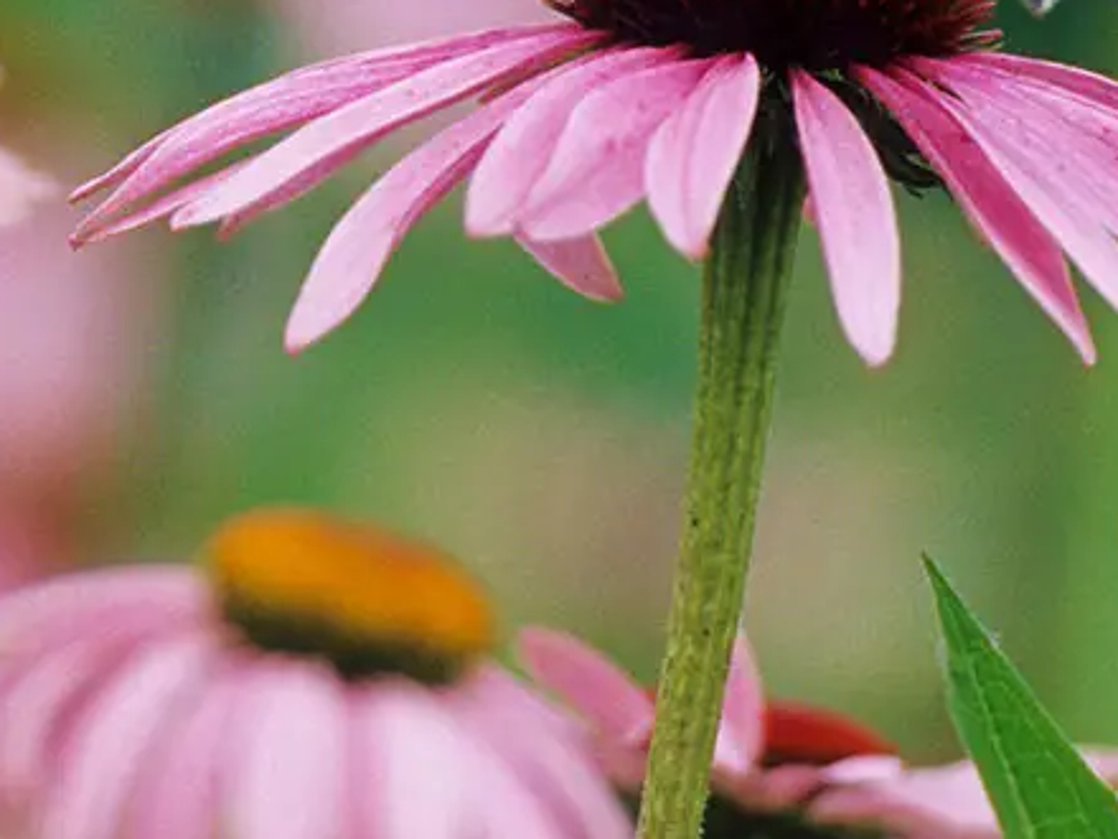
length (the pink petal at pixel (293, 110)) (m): 0.056
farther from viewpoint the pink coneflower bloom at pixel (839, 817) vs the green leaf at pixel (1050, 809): pink coneflower bloom
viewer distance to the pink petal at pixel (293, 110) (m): 0.592
